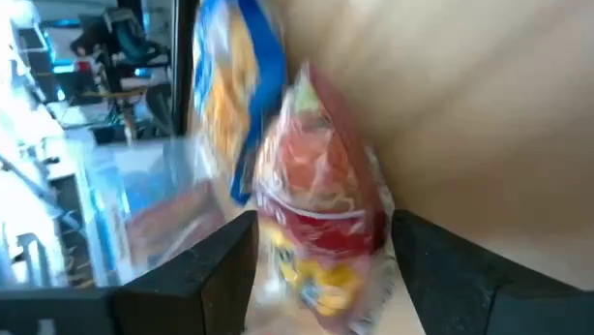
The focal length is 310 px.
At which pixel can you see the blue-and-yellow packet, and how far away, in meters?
[234,98], 0.183 meters

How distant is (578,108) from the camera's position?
7.4 cm

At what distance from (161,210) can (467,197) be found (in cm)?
36.3

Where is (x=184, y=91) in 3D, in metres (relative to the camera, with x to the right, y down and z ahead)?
(-0.151, -0.102, 0.421)

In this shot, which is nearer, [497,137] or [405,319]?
[497,137]

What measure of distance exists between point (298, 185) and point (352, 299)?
0.162ft

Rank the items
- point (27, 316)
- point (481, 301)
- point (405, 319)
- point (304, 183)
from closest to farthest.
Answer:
point (27, 316)
point (481, 301)
point (304, 183)
point (405, 319)

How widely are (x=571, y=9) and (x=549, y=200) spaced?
0.048 m

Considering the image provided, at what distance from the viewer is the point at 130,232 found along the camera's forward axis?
35.5 centimetres

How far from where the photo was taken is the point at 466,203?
0.349ft

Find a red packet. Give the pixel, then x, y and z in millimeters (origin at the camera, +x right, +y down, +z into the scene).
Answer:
(325, 232), at (10, 24, 114)

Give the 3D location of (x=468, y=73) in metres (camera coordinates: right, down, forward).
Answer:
(0.053, -0.029, 0.096)

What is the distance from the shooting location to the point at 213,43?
0.188 meters

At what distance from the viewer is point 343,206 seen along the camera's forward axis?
4.32 inches

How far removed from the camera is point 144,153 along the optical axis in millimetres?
422

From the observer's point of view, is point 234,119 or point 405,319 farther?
point 234,119

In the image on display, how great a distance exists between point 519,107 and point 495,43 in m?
0.019

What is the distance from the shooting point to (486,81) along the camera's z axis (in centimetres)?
9.2

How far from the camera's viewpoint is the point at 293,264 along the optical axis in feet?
0.412
